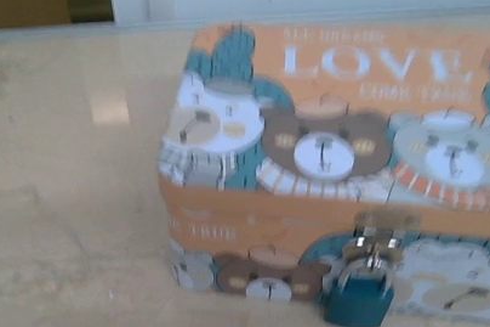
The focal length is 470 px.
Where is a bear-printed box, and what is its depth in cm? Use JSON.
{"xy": [303, 128], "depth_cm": 19.2}
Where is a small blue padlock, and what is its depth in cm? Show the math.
Position in the image: (358, 303)
Edges: (329, 292), (393, 292)
Size in the image = 393 - 329 = 64 px
Real size: about 2.6 cm
Depth = focal length * real size / size in the image = 470 * 2.6 / 64 = 19.1 cm
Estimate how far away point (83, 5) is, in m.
0.49
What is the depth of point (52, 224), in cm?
26.5
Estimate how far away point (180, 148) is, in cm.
18.7
